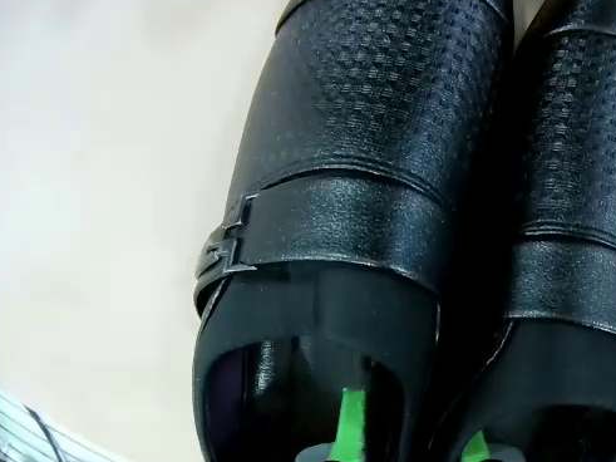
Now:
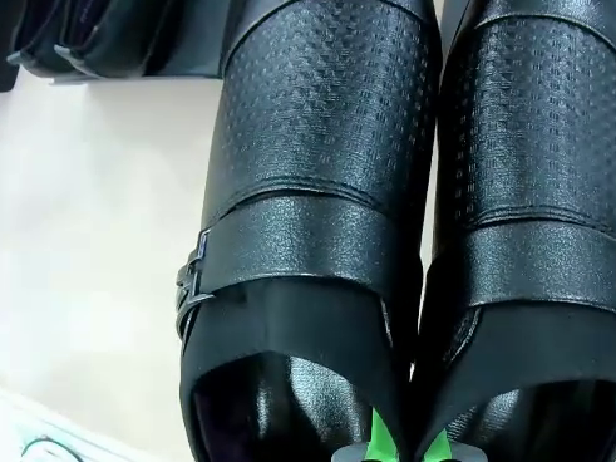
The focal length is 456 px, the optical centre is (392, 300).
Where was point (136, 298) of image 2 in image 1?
[86, 186]
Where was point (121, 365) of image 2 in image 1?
[60, 310]
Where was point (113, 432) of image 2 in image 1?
[56, 413]
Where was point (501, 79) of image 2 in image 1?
moved
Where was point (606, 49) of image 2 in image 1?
moved
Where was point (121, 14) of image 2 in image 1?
out of view
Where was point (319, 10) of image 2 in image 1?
out of view
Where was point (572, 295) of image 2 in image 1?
moved
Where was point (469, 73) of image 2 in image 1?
moved
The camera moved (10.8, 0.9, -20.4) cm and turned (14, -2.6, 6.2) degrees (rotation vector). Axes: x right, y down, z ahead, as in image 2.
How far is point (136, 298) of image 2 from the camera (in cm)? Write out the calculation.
Same point in image 1: (86, 186)
Lens distortion: too large to triangulate
Estimated depth ~ 40.5 cm
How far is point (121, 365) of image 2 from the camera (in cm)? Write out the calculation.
Same point in image 1: (60, 310)
Lens distortion: too large to triangulate
Estimated depth ~ 41.4 cm
